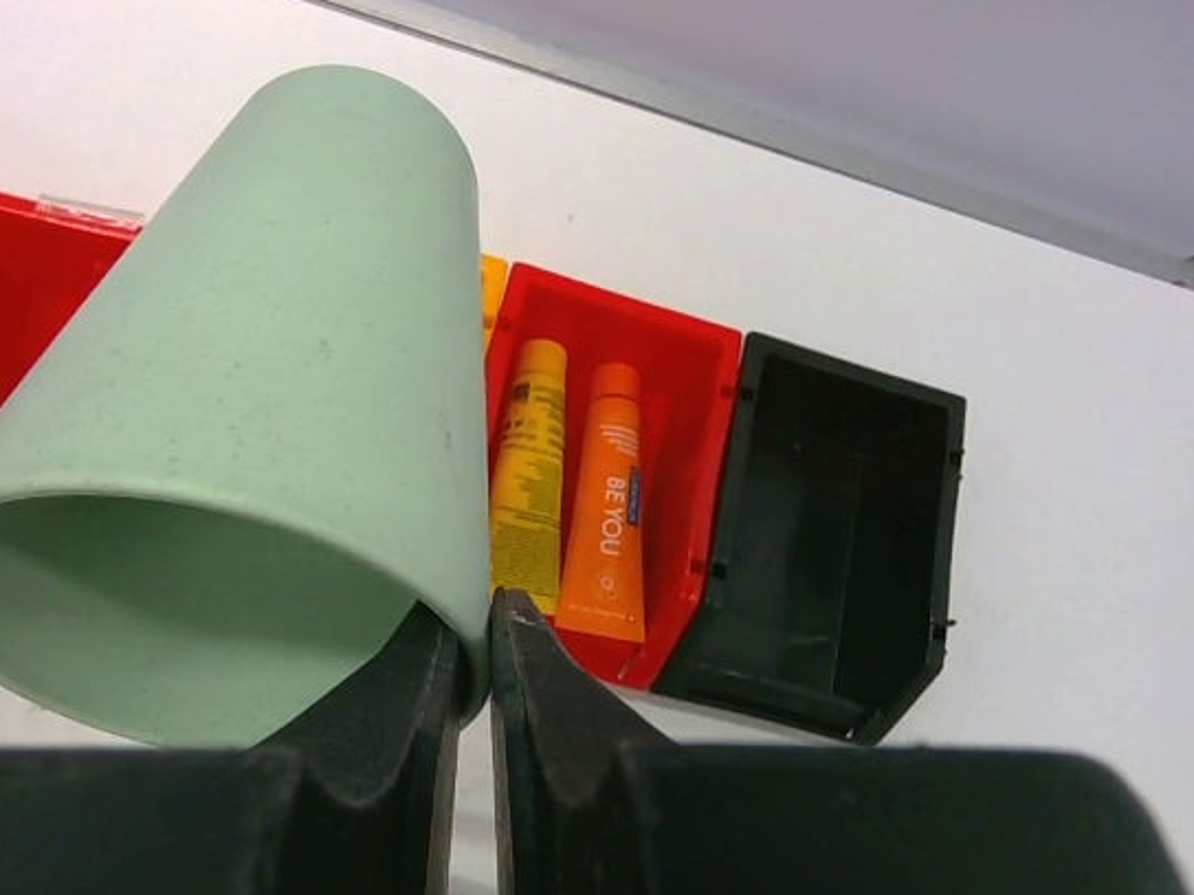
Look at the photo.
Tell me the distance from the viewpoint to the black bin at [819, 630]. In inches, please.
Roughly 18.7 in.
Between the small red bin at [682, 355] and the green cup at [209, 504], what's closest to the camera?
The green cup.
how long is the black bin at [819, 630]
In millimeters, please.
Roughly 180 mm.
